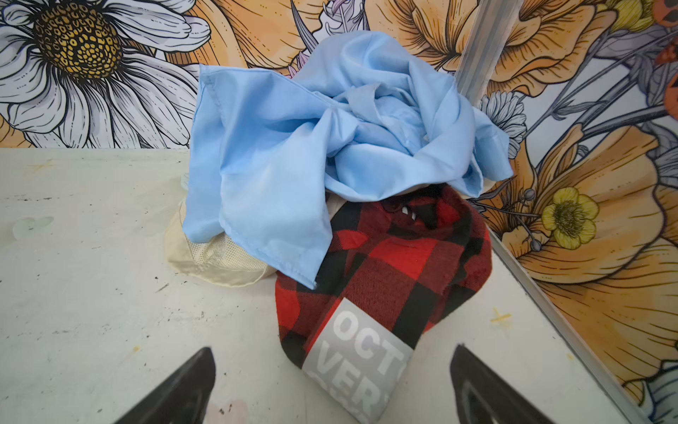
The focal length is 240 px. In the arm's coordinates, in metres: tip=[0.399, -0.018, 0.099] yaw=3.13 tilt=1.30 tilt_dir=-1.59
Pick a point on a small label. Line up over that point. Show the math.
Small label: at (356, 361)
Where the gripper would land: (321, 418)
Error right in the image ≈ 0.019 m
Error up in the image ≈ 0.017 m
Image right, in the arm's axes = (cos(yaw), sin(yaw)) = (cos(3.13), sin(3.13)) = (-1.000, 0.012)
Image up, in the arm's axes = (-sin(yaw), cos(yaw)) = (-0.012, -1.000)
Move = error right · image right + error up · image up = 0.019 · (-1.000, 0.012) + 0.017 · (-0.012, -1.000) = (-0.019, -0.017) m
New position = tip + move = (0.399, -0.018) + (-0.019, -0.017) = (0.380, -0.035) m
Length of the move = √((-0.019)² + (-0.017)²) = 0.025 m
Already lined up (within 0.02 m)? 0.025 ≥ 0.02, so no
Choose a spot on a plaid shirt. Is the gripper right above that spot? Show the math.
Plaid shirt: at (408, 261)
Where the gripper would land: (321, 418)
Error right in the image ≈ 0.054 m
Error up in the image ≈ 0.067 m
Image right, in the arm's axes = (cos(yaw), sin(yaw)) = (cos(3.13), sin(3.13)) = (-1.000, 0.012)
Image up, in the arm's axes = (-sin(yaw), cos(yaw)) = (-0.012, -1.000)
Move = error right · image right + error up · image up = 0.054 · (-1.000, 0.012) + 0.067 · (-0.012, -1.000) = (-0.055, -0.066) m
New position = tip + move = (0.399, -0.018) + (-0.055, -0.066) = (0.344, -0.084) m
Length of the move = √((-0.055)² + (-0.066)²) = 0.086 m
Lined up (within 0.02 m)? 0.086 ≥ 0.02, so no
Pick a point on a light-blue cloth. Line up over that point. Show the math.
Light-blue cloth: at (366, 128)
Where the gripper would land: (321, 418)
Error right in the image ≈ 0.026 m
Error up in the image ≈ 0.148 m
Image right, in the arm's axes = (cos(yaw), sin(yaw)) = (cos(3.13), sin(3.13)) = (-1.000, 0.012)
Image up, in the arm's axes = (-sin(yaw), cos(yaw)) = (-0.012, -1.000)
Move = error right · image right + error up · image up = 0.026 · (-1.000, 0.012) + 0.148 · (-0.012, -1.000) = (-0.028, -0.148) m
New position = tip + move = (0.399, -0.018) + (-0.028, -0.148) = (0.371, -0.166) m
Length of the move = √((-0.028)² + (-0.148)²) = 0.151 m
Already lined up (within 0.02 m)? 0.151 ≥ 0.02, so no
